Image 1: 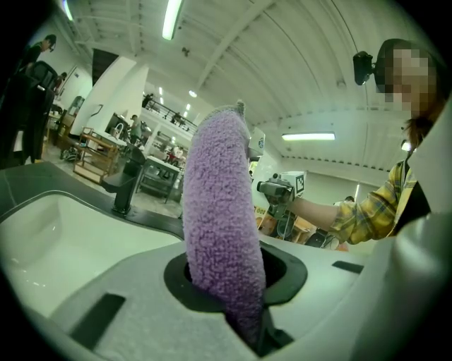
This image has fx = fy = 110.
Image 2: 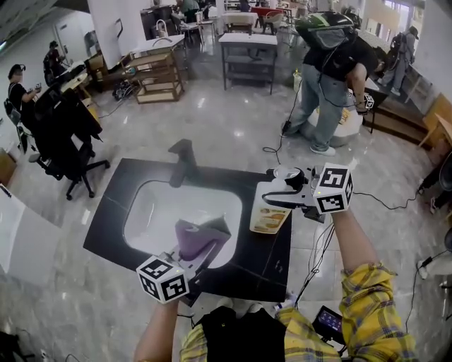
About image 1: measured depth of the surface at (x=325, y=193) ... 2.90 m
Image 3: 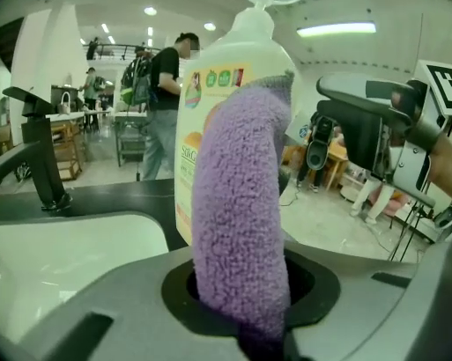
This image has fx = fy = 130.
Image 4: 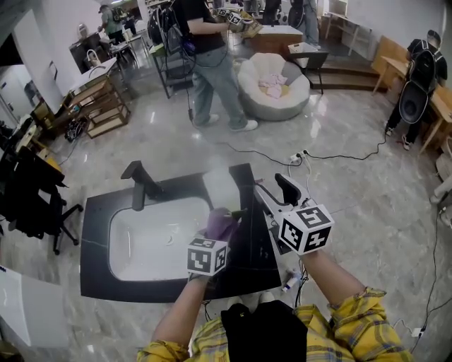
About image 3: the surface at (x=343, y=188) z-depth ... 2.38 m
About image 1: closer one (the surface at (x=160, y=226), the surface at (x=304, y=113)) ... The surface at (x=160, y=226)
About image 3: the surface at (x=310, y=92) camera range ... 2.96 m
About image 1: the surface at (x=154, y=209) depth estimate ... 1.62 m
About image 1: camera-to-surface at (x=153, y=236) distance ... 0.26 m
